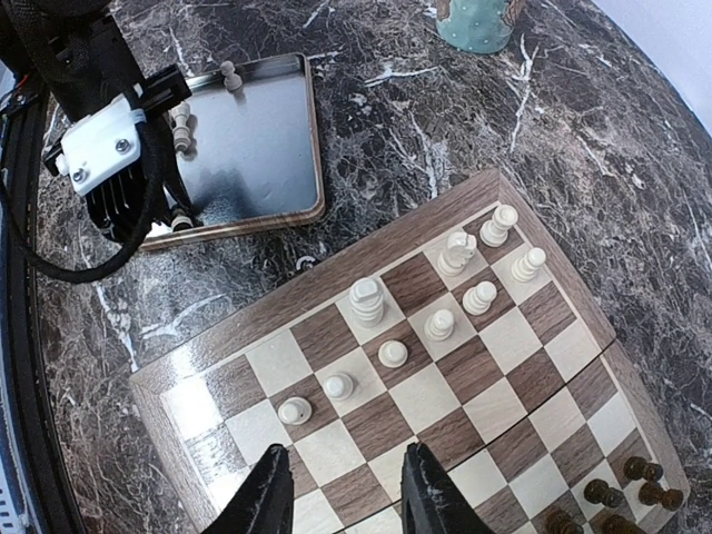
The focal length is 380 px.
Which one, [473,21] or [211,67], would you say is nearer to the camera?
[473,21]

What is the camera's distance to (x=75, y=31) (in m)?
0.141

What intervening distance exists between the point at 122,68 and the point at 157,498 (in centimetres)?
28.0

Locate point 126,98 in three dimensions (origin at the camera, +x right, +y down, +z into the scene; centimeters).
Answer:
(-11.1, -8.5, 15.8)

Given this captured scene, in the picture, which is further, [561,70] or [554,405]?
[561,70]

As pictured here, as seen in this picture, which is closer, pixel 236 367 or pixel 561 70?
pixel 236 367

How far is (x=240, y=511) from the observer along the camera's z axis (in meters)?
0.062

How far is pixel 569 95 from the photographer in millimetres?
293

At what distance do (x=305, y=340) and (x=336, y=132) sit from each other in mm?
167

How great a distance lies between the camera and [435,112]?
0.291 metres

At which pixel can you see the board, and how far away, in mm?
(444, 423), 196 mm

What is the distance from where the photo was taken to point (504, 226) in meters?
0.199

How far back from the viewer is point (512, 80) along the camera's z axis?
0.300 metres

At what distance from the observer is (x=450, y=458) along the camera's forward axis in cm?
18.9

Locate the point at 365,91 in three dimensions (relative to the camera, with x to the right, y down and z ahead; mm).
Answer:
(17, -150, 303)

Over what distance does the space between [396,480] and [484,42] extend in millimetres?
358

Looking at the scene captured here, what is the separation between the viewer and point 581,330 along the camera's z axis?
205mm

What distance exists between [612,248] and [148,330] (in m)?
0.354
